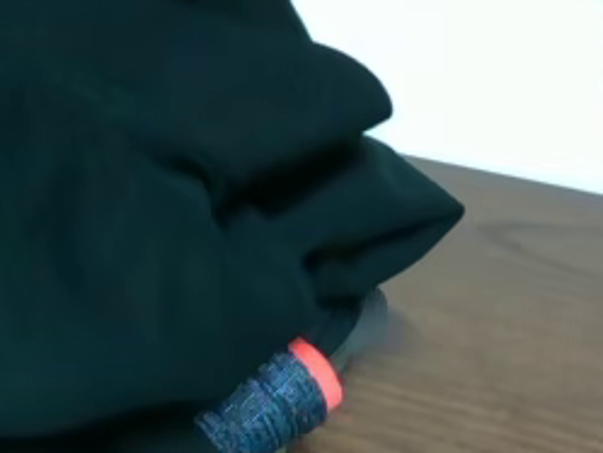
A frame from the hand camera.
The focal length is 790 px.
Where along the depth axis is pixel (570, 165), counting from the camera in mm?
Pixel (570, 165) sits about 603 mm away.
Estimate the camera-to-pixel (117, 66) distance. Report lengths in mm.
About 215 mm.
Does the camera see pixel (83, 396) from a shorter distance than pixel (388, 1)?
Yes.
